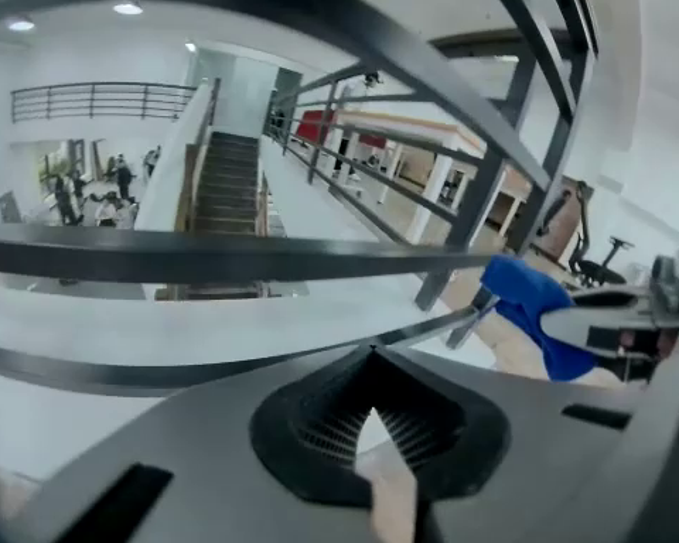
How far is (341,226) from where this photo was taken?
112.3 centimetres

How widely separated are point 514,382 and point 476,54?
87.3 centimetres

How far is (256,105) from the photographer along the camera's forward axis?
5.345 meters

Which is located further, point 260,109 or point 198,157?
point 260,109

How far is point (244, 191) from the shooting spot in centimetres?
414.2

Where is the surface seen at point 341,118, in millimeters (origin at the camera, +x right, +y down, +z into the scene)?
(-16, -1246, 1474)

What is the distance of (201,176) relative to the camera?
12.506ft

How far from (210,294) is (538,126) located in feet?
21.174

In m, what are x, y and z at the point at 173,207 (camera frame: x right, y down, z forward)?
(-2.444, -0.839, 2.669)

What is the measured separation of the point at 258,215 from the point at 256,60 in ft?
17.227

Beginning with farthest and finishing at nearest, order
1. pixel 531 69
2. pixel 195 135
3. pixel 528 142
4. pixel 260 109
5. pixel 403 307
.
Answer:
pixel 260 109
pixel 195 135
pixel 528 142
pixel 403 307
pixel 531 69

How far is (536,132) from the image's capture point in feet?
7.582

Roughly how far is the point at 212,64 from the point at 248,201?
4851 mm

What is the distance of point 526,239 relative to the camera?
374 mm

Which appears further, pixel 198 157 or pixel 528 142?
pixel 198 157

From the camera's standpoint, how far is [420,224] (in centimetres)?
101.0

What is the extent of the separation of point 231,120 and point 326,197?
255.70 inches

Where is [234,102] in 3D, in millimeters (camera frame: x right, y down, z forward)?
(-3433, -4973, 5067)

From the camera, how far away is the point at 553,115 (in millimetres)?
1936

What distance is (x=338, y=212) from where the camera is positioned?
129.8 cm

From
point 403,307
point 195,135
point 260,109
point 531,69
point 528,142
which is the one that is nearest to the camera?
point 531,69

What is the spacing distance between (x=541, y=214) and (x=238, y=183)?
4919 mm

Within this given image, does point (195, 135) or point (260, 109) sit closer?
point (195, 135)
